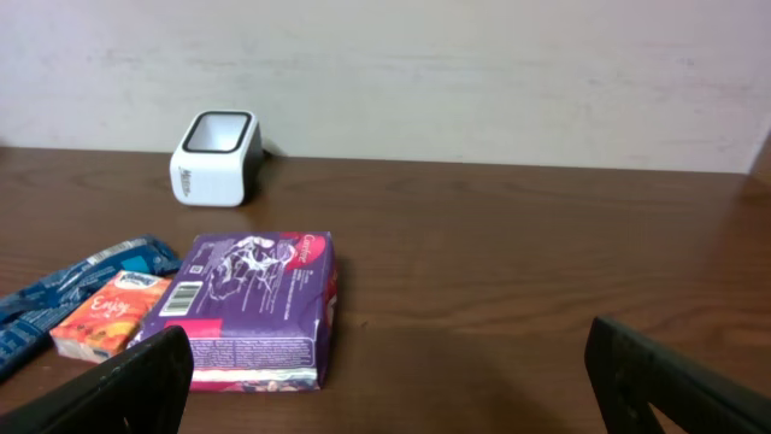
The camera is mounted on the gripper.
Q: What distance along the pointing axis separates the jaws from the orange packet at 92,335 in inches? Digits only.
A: 5.4
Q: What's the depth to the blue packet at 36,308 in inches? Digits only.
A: 11.6
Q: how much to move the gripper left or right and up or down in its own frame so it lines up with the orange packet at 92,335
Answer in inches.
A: left by 8.0, down by 4.6
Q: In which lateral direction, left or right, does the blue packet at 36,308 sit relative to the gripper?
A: left
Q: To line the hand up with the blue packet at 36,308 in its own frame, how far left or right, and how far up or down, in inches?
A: left by 10.3, down by 4.5
